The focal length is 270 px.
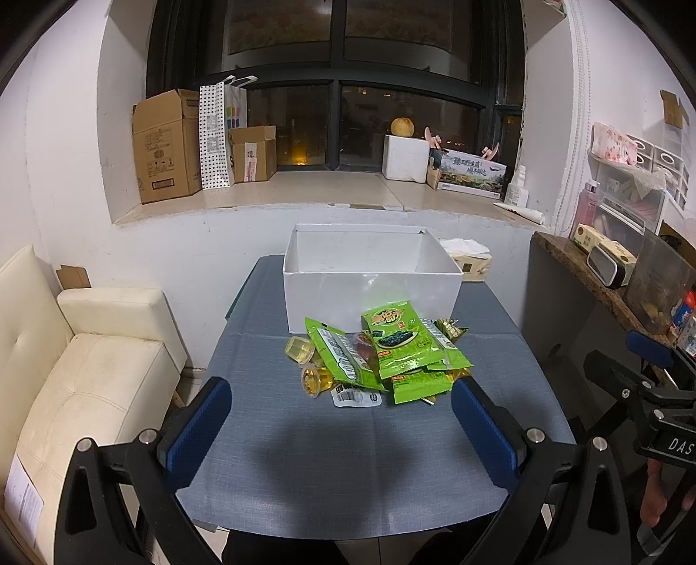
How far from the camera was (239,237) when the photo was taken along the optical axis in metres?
0.675

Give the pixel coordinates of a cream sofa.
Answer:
(65, 370)

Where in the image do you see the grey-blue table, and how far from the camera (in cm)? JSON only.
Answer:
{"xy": [348, 456], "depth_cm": 28.1}

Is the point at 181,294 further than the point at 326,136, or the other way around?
the point at 326,136

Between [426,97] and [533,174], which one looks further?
[426,97]

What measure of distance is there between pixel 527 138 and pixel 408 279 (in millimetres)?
902

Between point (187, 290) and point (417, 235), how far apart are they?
70.7cm

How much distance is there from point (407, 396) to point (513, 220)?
73.1cm

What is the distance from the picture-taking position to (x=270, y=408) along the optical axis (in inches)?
12.95

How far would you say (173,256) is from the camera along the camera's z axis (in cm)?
68.9

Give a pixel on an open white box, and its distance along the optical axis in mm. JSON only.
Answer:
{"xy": [370, 283], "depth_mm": 394}

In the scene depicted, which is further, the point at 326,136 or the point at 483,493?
the point at 326,136

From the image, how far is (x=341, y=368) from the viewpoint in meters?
0.316

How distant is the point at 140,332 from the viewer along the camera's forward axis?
0.721m

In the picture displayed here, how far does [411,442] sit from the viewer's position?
0.972ft

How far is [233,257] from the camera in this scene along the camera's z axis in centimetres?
70.8

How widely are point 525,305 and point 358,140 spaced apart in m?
0.982

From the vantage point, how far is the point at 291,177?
0.926 metres

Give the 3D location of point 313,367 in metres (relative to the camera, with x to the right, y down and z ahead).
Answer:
(-0.041, 0.090, 0.358)

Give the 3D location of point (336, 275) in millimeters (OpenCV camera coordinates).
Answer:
(-10, -37, 382)
